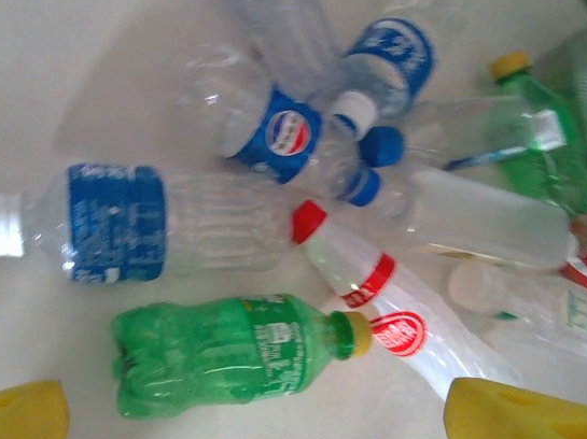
Which way across the photo must the Pepsi-labelled bottle at 269,126 be dragged so that it reaches the red-capped bottle at 366,287? Answer right or left.
right
With the crushed green bottle at 226,357 as the fixed target, is the blue label moved down or up in the image?
down
with the Pepsi-labelled bottle at 269,126 as reference, is the red-capped bottle at 366,287 up or down in the image
down
